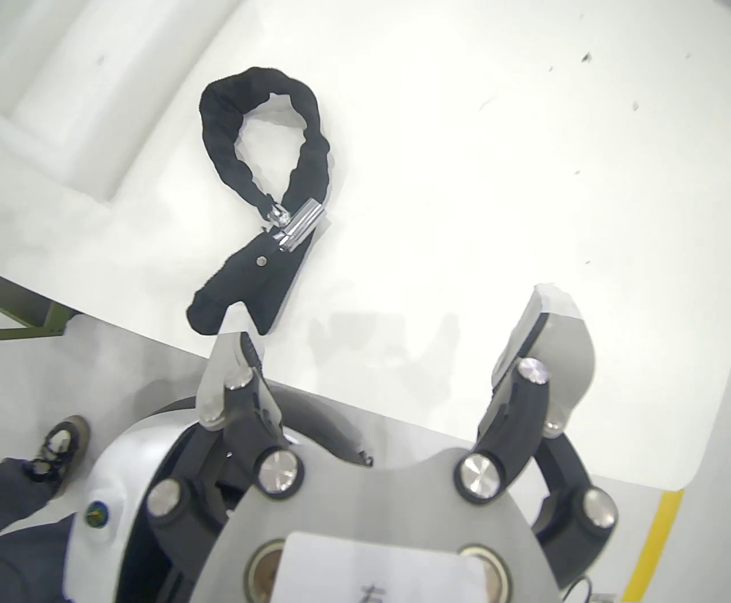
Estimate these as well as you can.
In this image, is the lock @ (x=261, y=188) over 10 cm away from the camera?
Yep.
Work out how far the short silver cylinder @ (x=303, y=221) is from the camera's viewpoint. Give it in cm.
21 cm.
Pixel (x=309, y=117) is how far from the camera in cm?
21 cm.
